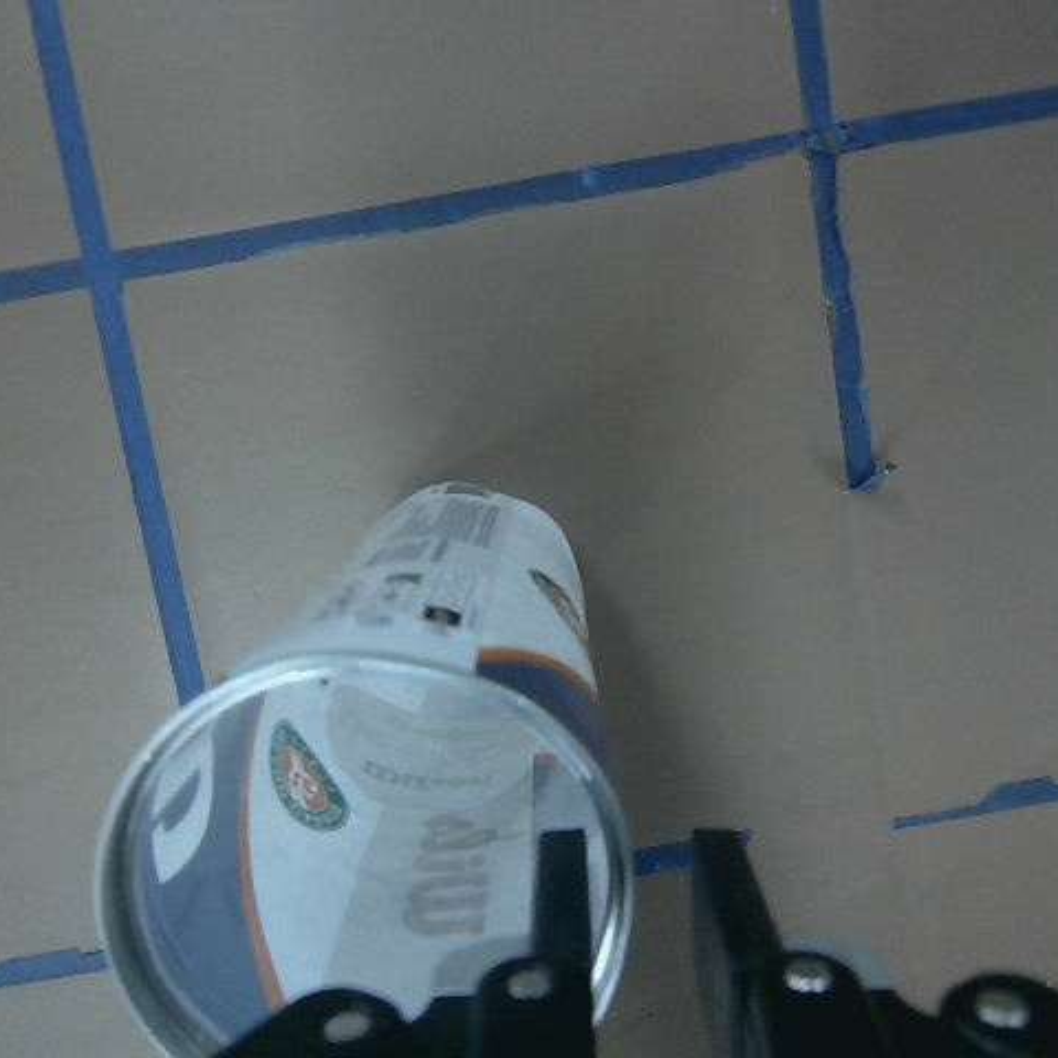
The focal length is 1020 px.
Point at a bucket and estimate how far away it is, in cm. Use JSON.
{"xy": [329, 825], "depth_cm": 21.0}
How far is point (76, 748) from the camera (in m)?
0.361
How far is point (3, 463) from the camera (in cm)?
34.9
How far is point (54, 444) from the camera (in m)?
0.348
